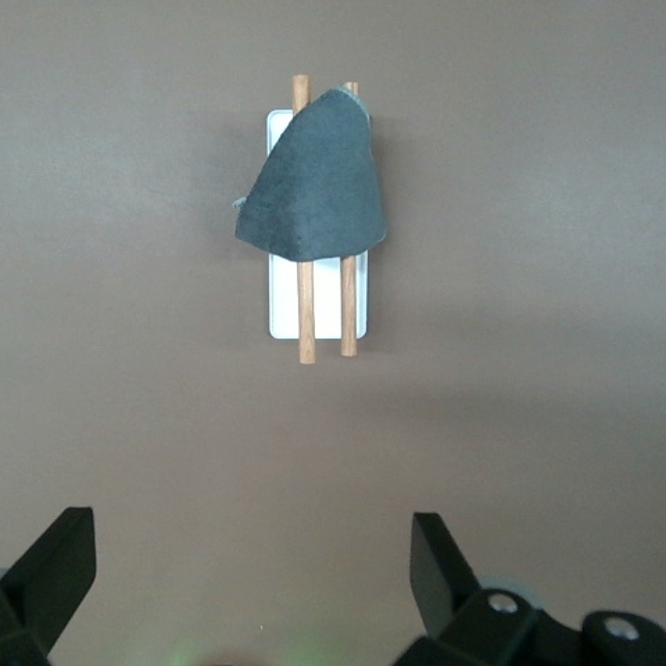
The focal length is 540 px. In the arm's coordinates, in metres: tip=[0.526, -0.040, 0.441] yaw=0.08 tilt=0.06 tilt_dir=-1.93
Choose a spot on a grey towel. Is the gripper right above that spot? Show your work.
Grey towel: at (310, 208)
Going straight down, the gripper lands at: (290, 339)
Gap right in the picture ≈ 0.022 m
Gap up in the picture ≈ 0.127 m
Picture right, in the arm's axes = (cos(yaw), sin(yaw)) = (cos(0.08), sin(0.08)) = (0.997, 0.080)
Picture up, in the arm's axes = (-sin(yaw), cos(yaw)) = (-0.080, 0.997)
Move = gap right × picture right + gap up × picture up = 0.022 × (0.997, 0.080) + 0.127 × (-0.080, 0.997) = (0.012, 0.128) m
Target = tip + move = (0.526, -0.040) + (0.012, 0.128) = (0.538, 0.088) m
Distance to move = √(0.012² + 0.128²) = 0.129 m
Lined up (within 0.02 m)? 0.129 ≥ 0.02, so no
